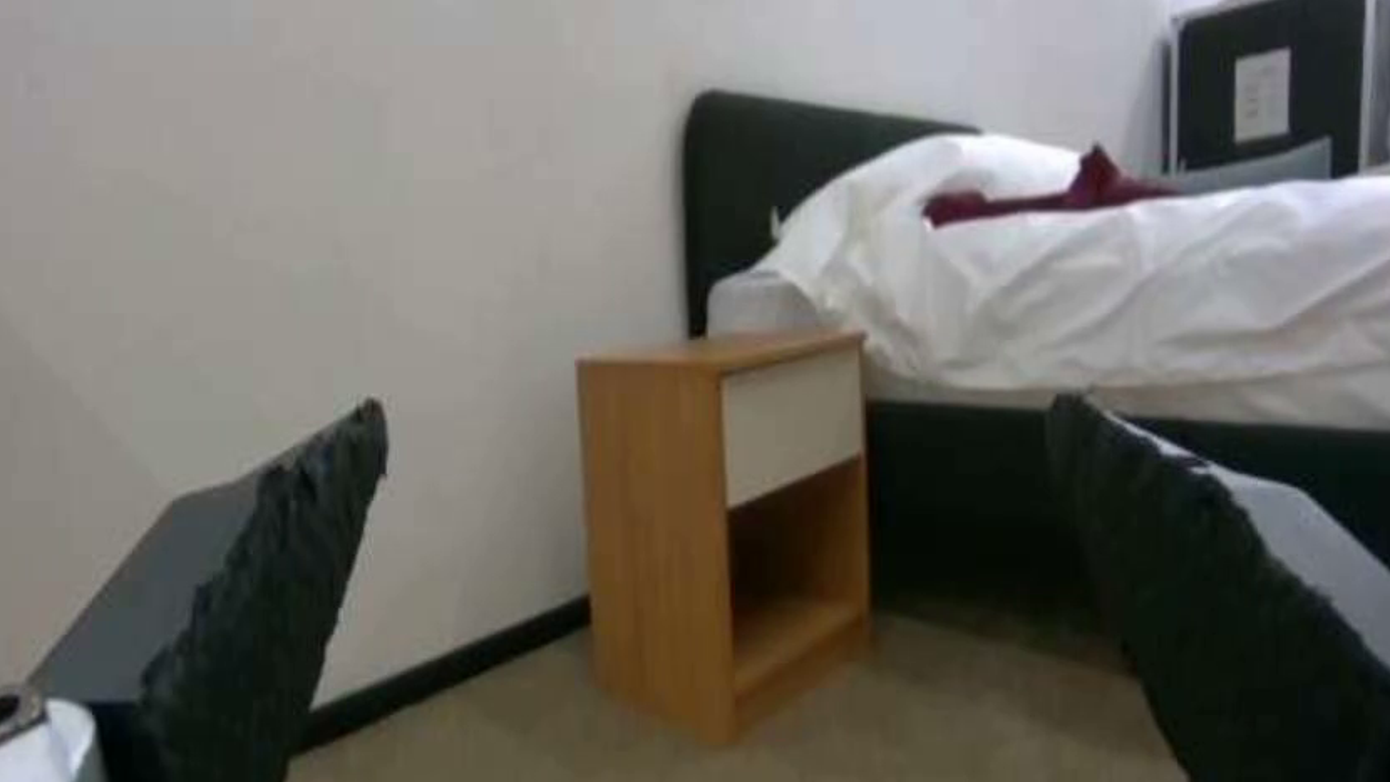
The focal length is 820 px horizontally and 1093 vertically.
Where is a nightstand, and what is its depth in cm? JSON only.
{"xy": [724, 456], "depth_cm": 118.5}
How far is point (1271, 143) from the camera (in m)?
3.598
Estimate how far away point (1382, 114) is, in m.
3.619
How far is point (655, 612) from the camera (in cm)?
132.1
